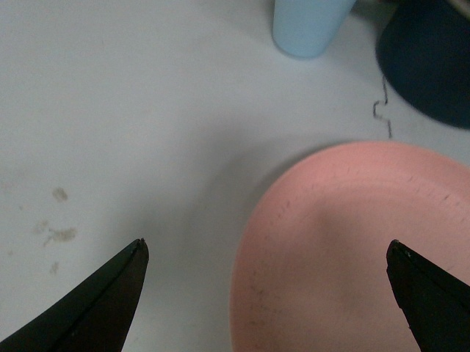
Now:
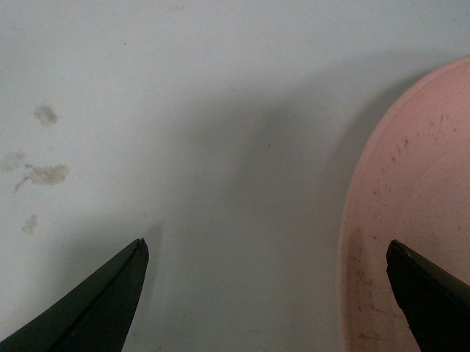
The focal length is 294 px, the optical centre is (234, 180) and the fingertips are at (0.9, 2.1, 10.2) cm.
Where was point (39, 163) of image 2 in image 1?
[57, 227]
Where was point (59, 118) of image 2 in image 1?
[69, 196]
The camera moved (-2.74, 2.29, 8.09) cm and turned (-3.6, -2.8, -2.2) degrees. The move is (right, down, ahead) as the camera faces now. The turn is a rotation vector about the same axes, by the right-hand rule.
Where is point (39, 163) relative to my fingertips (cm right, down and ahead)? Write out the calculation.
Same point in image 1: (57, 227)
Lens distortion: small
Corrected for the turn = (57, 227) rotated by (3.6, 2.8, 2.2) degrees = (76, 201)
Shift in y = 201 - 163 = 38 px
Pixels from centre = 201 - 180 = 21 px
Depth = (focal length * move down - pixels from centre * move ahead) / shift = (294 * 2.29 - 21 * 8.09) / 38 = (673.26 - 169.89) / 38 = 503.37 / 38 = 13.2 cm
Right of the camera ≈ -8.9 cm
Down from the camera ≈ -0.7 cm
From the fingertips = (right, down, depth) - fingertips = (-8.9, -0.7, 13.2) - (0.9, 2.1, 10.2) = (-9.8, -2.8, 3.0) cm
Between the fingers? no
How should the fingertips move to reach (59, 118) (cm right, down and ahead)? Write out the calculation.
Same point in image 1: (69, 196)
Lens distortion: small
Corrected for the turn = (69, 196) rotated by (3.6, 2.8, 2.2) degrees = (87, 171)
Shift in y = 171 - 118 = 53 px
Pixels from centre = 171 - 180 = -9 px
Depth = (focal length * move down - pixels from centre * move ahead) / shift = (294 * 2.29 - (-9) * 8.09) / 53 = (673.26 - (-72.81)) / 53 = 746.07 / 53 = 14.1 cm
Right of the camera = (x - centre x) * depth / focal length = (59 - 234) * 14.1 / 294 = -8.4 cm
Down from the camera = (y - centre y) * depth / focal length = (118 - 180) * 14.1 / 294 = -3.0 cm
From the fingertips = (right, down, depth) - fingertips = (-8.4, -3.0, 14.1) - (0.9, 2.1, 10.2) = (-9.3, -5.1, 3.9) cm
Between the fingers? no
